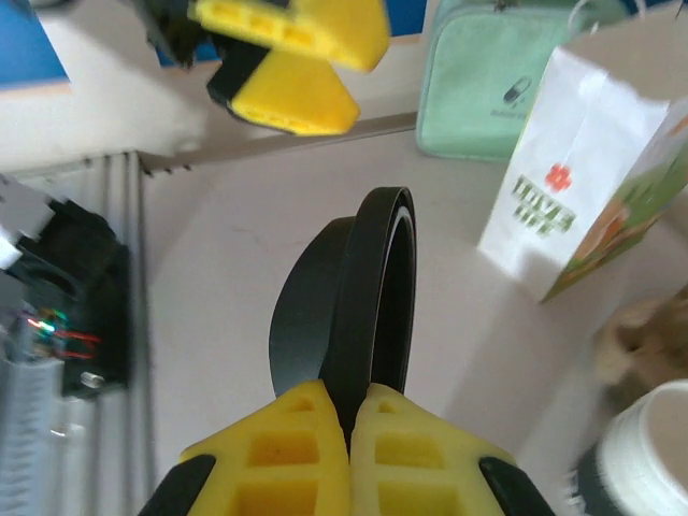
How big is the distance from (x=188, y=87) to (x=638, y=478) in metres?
0.690

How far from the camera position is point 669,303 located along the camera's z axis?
417 millimetres

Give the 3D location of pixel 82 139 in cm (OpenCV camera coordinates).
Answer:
(-40.1, -18.4, 64.6)

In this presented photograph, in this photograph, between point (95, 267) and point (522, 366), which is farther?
point (522, 366)

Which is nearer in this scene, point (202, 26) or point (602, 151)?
point (202, 26)

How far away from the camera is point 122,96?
616 millimetres

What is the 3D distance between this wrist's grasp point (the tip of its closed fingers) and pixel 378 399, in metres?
0.013

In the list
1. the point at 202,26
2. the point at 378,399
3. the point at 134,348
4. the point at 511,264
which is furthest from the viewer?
the point at 511,264

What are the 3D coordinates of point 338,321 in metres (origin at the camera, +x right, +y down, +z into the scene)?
(-0.001, 0.014, 0.090)

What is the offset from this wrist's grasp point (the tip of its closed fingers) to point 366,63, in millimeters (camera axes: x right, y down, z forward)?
(7, -100, 50)

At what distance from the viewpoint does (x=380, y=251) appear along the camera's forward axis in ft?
0.330

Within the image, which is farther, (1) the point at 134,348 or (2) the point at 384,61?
(2) the point at 384,61

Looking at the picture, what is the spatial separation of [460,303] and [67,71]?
1.982 feet

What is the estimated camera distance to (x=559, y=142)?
39.5 centimetres

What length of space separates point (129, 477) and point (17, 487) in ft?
0.322

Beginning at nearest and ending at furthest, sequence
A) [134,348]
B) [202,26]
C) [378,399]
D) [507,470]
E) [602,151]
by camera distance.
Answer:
1. [507,470]
2. [378,399]
3. [202,26]
4. [602,151]
5. [134,348]

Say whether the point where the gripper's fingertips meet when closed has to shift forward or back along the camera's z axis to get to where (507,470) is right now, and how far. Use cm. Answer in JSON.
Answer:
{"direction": "back", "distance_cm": 3.4}

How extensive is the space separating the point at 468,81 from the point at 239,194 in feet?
1.184

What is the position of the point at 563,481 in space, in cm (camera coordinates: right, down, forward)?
(20.5, 20.6, 38.5)

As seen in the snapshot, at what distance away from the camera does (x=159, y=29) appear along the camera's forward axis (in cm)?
16.0

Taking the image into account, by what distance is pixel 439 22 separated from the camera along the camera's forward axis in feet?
1.785

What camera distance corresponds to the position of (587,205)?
397 millimetres

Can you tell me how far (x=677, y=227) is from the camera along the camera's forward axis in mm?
606

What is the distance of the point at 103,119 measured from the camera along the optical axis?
635 mm

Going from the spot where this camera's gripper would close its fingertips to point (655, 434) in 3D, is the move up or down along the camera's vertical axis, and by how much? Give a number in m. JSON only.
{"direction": "down", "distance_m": 0.077}

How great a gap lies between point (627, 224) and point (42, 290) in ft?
1.953

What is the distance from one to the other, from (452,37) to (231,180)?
1.200ft
